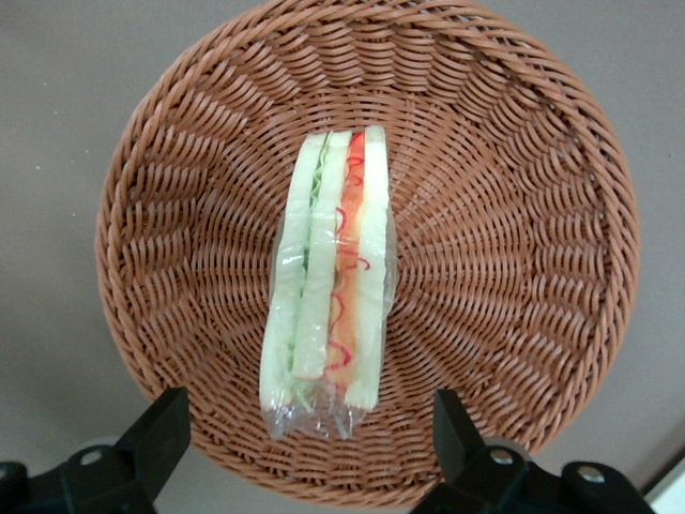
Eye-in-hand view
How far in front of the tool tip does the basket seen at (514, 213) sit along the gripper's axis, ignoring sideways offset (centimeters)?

10 cm

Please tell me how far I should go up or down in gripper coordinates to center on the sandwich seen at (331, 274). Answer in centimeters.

Up: 4 cm

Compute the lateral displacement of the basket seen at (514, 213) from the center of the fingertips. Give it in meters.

Right: 0.12 m

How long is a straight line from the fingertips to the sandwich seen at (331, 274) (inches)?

2 in

